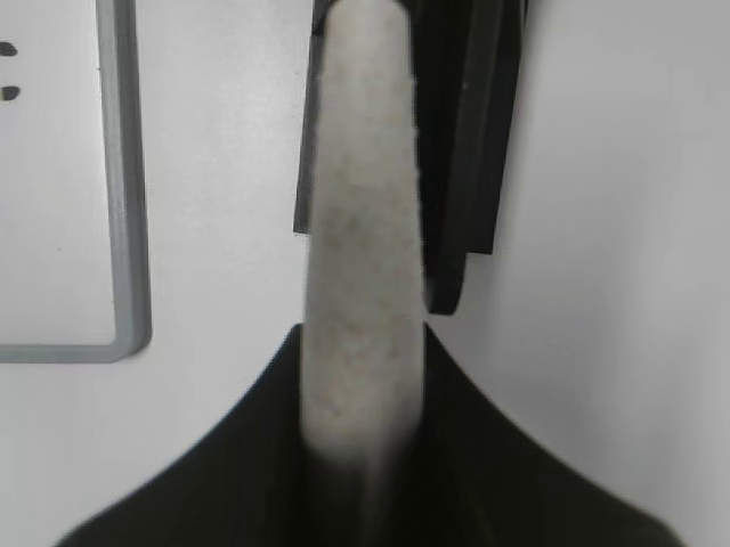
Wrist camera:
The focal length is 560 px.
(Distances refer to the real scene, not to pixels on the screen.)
* **pixel [241, 280] ↔ pixel [535, 340] distance:** 12.3 cm
* **depth offset pixel [535, 340] relative to pixel [467, 214]:** 12.6 cm
* **pixel [94, 139] depth from viewpoint:** 21.7 cm
* **pixel [569, 173] distance from pixel [94, 139]:** 18.5 cm
* **camera depth of pixel [105, 259]:** 22.4 cm
* **camera depth of pixel [241, 280]:** 22.9 cm
* **straight-line distance pixel [105, 259] to pixel [49, 143]:** 4.9 cm
* **lens-to-pixel [49, 143] distance:** 21.7 cm
